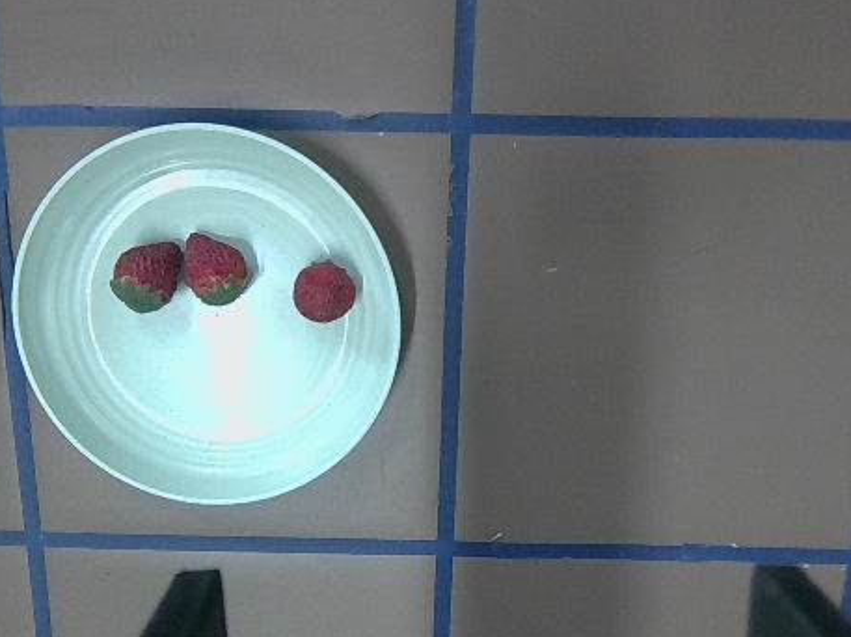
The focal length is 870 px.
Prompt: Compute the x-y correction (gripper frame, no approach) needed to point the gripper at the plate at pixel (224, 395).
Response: 12.7 cm left; 3.9 cm down.

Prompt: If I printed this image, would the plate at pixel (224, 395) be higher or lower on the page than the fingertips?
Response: Higher.

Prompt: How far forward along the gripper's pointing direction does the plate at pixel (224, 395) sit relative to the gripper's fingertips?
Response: 31.4 cm.

